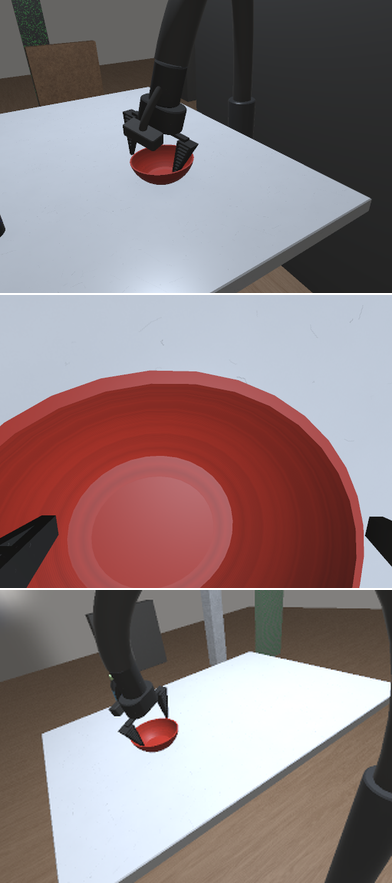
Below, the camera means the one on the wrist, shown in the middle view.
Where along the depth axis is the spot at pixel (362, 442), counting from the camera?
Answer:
Somewhere near 140 millimetres.
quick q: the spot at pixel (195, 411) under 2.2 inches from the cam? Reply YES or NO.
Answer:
NO
